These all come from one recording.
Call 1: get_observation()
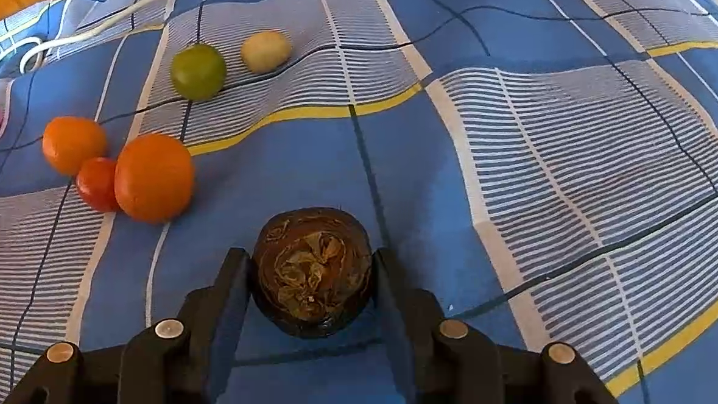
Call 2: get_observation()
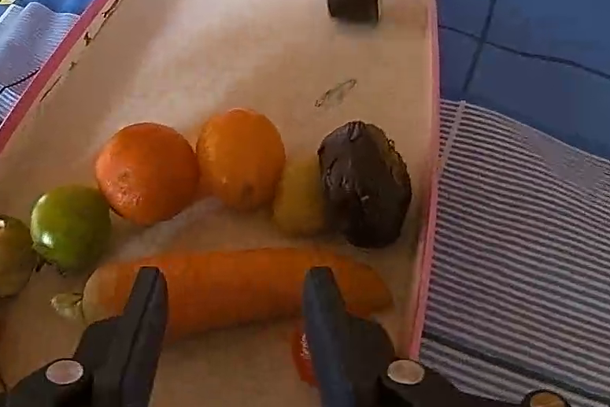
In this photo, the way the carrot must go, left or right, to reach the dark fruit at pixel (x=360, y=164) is right.
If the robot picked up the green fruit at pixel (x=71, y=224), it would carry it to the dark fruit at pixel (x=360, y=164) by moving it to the right in the frame.
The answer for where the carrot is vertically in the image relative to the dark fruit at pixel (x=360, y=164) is down.
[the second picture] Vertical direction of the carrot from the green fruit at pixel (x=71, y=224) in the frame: down
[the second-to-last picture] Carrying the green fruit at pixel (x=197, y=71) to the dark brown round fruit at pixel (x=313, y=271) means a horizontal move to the right in the frame.
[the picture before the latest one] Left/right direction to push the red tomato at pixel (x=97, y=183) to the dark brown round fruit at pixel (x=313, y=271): right.
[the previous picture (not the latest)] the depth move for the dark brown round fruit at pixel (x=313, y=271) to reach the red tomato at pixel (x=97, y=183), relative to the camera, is farther
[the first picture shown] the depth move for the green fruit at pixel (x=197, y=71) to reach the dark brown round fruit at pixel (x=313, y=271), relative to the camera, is closer
